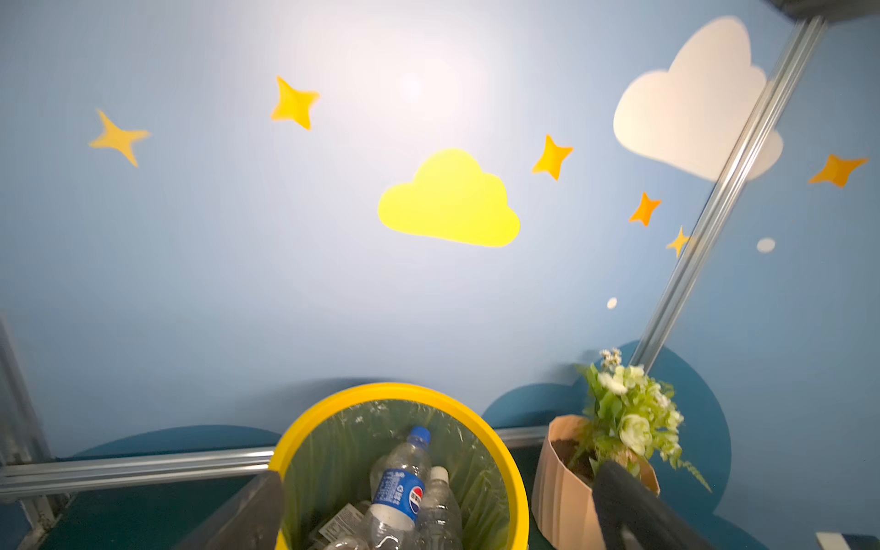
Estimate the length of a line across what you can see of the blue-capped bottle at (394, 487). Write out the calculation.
True span ~ 5.3 cm
Edges: (379, 484), (423, 494)
Span in the image = sqrt((423 - 379)**2 + (494 - 484)**2) = 45 px
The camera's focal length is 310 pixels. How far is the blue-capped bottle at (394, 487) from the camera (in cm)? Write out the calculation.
Depth = focal length * true span / span in the image = 310 * 5.3 / 45 = 36.5 cm
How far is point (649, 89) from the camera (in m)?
0.498
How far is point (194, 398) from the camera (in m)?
0.490
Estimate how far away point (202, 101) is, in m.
0.346
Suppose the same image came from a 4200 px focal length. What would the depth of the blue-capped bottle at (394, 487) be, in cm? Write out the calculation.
Depth = focal length * true span / span in the image = 4200 * 5.3 / 45 = 494.7 cm
